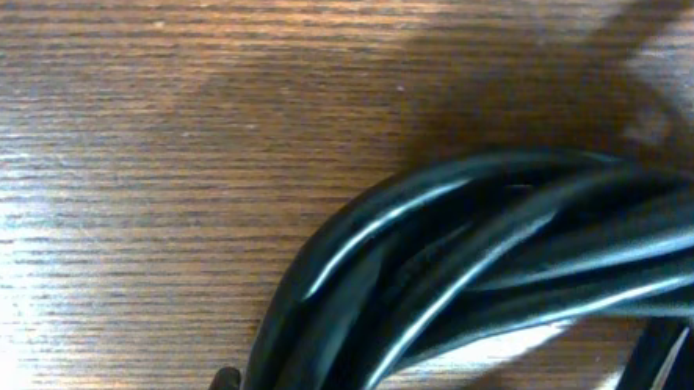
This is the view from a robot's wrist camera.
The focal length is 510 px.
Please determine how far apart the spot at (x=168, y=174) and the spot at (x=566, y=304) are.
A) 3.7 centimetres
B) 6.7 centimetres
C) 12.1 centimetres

B)

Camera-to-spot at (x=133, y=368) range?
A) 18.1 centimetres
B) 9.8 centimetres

B)

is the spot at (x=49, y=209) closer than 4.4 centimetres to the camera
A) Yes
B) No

B)

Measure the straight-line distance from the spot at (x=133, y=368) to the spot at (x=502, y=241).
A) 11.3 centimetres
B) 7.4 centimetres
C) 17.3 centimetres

B)

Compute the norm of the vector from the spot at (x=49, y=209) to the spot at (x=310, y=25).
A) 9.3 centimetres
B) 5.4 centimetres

B)

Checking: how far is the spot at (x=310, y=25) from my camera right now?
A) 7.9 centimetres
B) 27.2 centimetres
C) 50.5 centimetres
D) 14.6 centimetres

A)

